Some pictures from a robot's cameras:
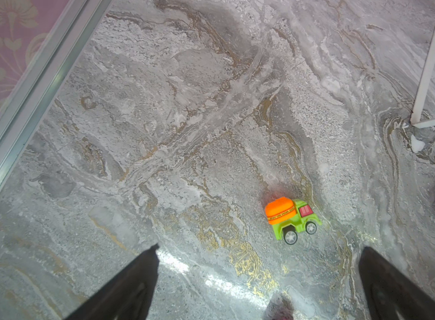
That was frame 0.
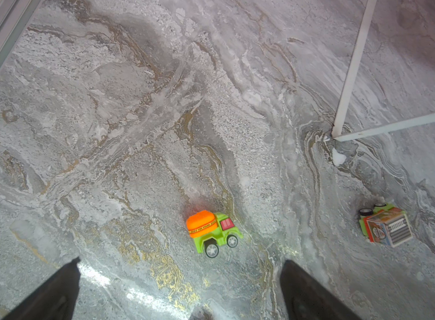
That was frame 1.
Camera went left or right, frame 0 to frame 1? right
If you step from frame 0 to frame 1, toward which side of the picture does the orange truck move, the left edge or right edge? left edge
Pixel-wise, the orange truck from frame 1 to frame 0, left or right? right
